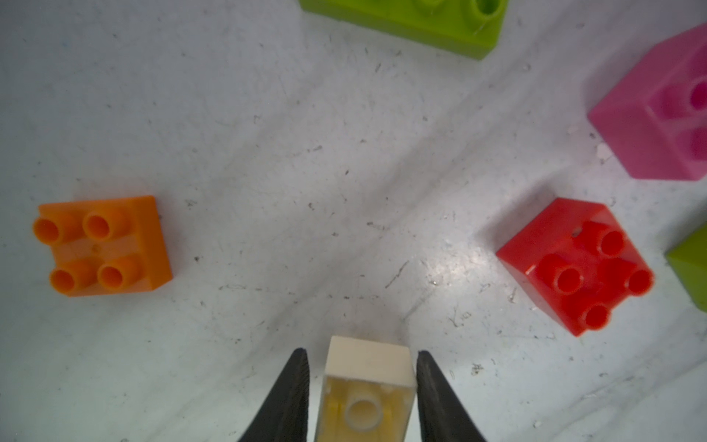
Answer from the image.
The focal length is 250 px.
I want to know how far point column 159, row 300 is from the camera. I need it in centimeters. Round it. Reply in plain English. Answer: It's roughly 10 centimeters from the lens.
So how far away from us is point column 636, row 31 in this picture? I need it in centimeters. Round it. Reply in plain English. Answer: Approximately 8 centimeters.
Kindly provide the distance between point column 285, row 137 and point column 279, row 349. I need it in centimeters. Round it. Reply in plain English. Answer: Looks like 8 centimeters.
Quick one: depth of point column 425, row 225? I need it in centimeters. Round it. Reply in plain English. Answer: It's roughly 9 centimeters from the lens.
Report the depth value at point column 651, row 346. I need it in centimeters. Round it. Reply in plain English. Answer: It's about 11 centimeters away.
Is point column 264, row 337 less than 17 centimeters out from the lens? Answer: Yes.
